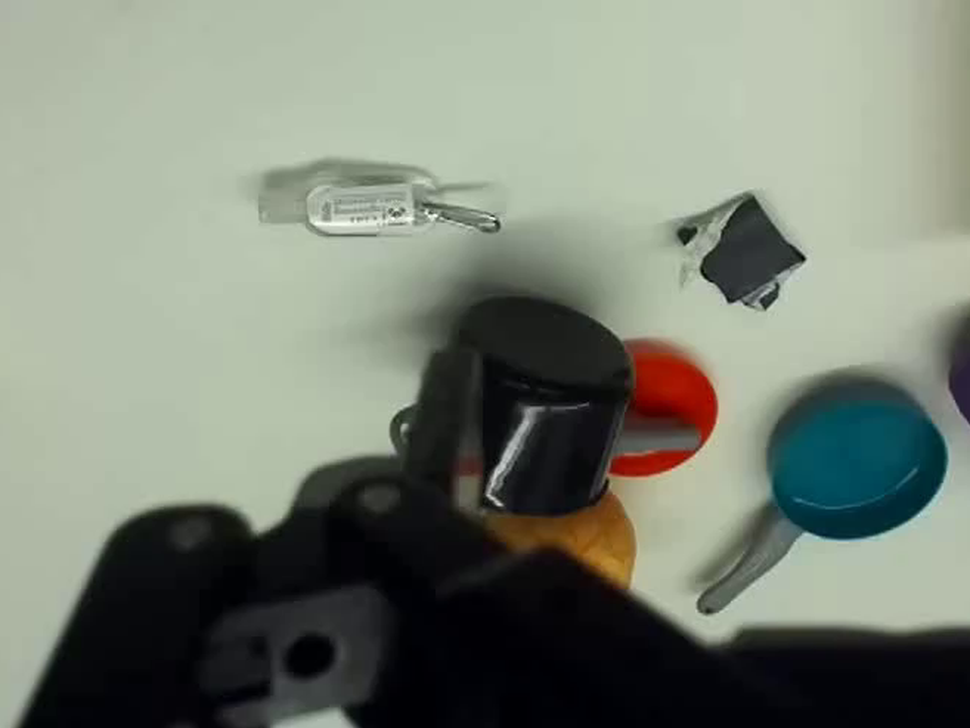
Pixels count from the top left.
Seen from the camera, does reaching the clip from its left put the hand between the dark packet at (x=749, y=251) and the clip? No.
Would choosing the clip be an error if the request was for whichever of the clip and the dark packet at (x=749, y=251) is further right in the image? Yes.
